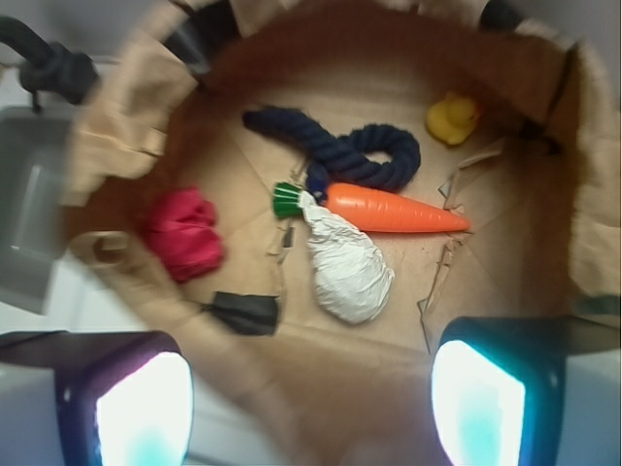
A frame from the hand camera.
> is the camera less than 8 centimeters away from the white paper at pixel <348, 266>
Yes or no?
No
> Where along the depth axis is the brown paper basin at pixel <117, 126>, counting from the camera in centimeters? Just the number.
14.1
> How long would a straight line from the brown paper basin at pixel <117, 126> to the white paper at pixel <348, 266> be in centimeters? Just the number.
13.4
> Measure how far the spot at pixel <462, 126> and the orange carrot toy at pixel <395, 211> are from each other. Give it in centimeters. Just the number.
7.7
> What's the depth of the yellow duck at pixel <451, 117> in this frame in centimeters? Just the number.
21.4
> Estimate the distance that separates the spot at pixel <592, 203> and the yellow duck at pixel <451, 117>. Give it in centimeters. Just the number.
12.2
